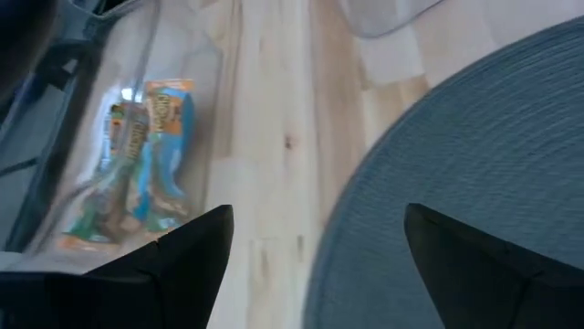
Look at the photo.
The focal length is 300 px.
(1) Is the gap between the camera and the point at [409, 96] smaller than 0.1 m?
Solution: No
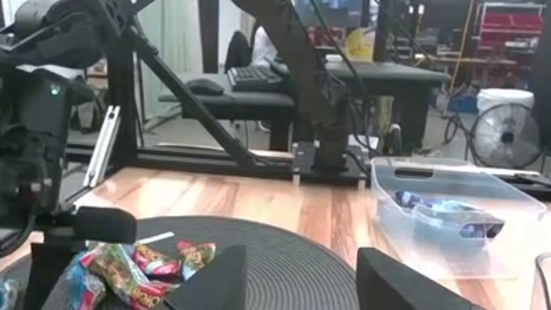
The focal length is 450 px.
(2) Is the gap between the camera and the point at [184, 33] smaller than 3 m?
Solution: No
